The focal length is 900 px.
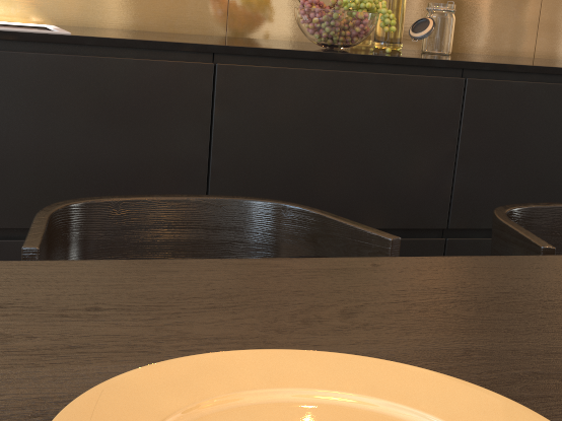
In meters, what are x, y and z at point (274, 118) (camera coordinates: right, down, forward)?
(-0.02, -0.21, 2.06)

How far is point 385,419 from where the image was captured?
2.13 ft

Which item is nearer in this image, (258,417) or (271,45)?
(258,417)

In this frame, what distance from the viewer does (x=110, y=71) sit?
1.92 m

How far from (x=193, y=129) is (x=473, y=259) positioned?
100cm

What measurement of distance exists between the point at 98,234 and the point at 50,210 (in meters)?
0.12

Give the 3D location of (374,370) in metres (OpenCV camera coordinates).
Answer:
(0.07, 0.13, 0.71)

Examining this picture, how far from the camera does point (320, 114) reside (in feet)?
6.86

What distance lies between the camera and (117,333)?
78 centimetres

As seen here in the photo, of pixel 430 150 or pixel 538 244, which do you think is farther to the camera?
pixel 430 150

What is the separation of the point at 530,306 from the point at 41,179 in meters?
1.26

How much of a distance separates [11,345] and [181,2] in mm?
2029

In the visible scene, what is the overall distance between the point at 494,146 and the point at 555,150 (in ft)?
0.59

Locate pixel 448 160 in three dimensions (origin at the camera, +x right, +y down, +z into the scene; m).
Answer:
(0.41, -0.12, 2.23)

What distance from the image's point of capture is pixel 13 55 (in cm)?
185

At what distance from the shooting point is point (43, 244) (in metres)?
1.11

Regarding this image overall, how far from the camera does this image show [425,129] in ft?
7.17

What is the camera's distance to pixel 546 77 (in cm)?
228

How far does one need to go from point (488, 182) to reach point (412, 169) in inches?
8.6

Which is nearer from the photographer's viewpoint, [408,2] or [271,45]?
[271,45]

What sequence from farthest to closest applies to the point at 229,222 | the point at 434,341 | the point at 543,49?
the point at 543,49, the point at 229,222, the point at 434,341

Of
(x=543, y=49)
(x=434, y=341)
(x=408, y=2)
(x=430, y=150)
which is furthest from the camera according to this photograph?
(x=543, y=49)

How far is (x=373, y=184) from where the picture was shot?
2.18 meters
